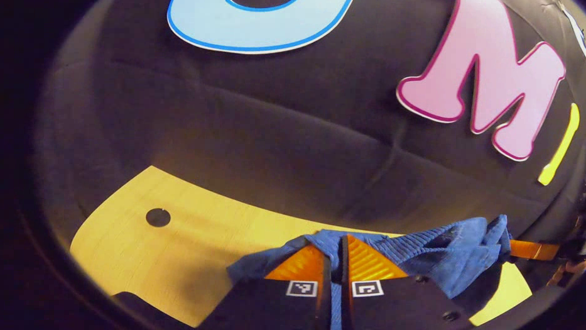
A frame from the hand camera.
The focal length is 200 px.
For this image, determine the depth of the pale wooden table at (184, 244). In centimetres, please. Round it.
32 cm

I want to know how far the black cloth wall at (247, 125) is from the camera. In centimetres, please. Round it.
31 cm

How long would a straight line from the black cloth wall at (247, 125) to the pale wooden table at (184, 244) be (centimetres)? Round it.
29 cm

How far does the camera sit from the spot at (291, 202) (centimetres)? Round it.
41 cm

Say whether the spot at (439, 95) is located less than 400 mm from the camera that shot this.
yes

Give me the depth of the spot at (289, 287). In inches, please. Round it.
3 in

